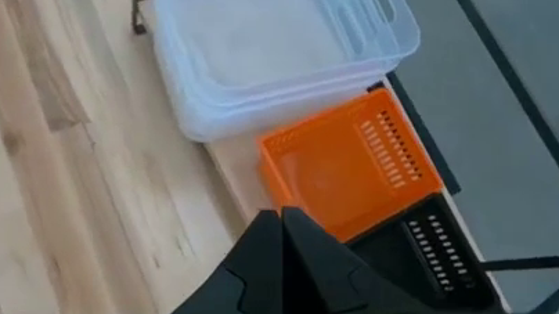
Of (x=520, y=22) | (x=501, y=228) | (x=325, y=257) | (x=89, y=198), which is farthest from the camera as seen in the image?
(x=520, y=22)

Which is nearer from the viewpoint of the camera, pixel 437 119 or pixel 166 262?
pixel 166 262

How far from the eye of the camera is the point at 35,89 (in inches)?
16.84

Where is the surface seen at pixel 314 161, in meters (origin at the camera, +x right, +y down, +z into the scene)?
(0.033, 0.004, 0.450)

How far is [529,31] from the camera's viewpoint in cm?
211.9

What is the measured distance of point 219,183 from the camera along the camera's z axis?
0.470 metres

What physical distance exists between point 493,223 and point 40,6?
1654mm

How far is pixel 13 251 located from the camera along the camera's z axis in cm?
37.9

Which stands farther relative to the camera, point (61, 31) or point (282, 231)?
point (61, 31)

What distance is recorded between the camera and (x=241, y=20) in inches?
19.31

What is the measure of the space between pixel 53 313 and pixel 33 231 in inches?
2.97

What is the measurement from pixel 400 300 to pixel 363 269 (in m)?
0.011

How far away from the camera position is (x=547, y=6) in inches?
87.51

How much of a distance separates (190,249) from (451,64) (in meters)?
1.704

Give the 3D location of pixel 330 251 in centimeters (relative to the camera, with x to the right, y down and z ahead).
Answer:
(0.9, 1.7, 8.1)

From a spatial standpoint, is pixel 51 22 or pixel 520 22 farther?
pixel 520 22

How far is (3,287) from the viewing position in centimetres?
36.8

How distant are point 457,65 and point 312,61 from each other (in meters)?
1.564

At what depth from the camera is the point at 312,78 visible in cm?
37.9

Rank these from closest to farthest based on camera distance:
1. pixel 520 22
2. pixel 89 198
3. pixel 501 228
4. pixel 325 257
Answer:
1. pixel 325 257
2. pixel 89 198
3. pixel 501 228
4. pixel 520 22

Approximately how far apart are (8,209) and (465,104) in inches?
69.51

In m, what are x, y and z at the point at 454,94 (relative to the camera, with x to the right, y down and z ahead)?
(0.678, -0.246, 1.833)

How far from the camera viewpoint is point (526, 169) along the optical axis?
184.1cm
